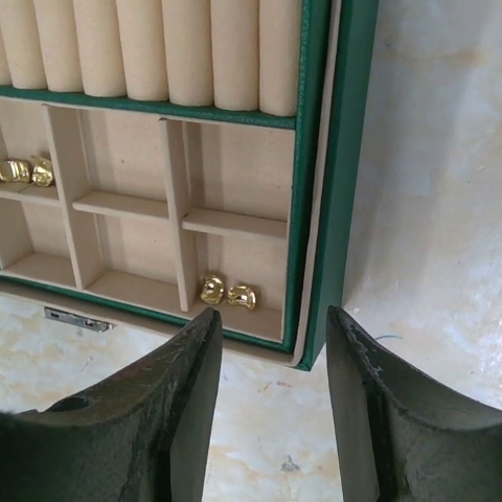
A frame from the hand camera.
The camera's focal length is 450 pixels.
1. Give the distance from the end effector fingertips to the tiny gold stud seen at (13, 169). (in cm)
13.7 centimetres.
2. Relative to my gripper, is the box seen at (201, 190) on the left or the right?
Left.
3. What is the forward (approach-axis) distance from the jaw tips to the box in cm?
5.0 centimetres.
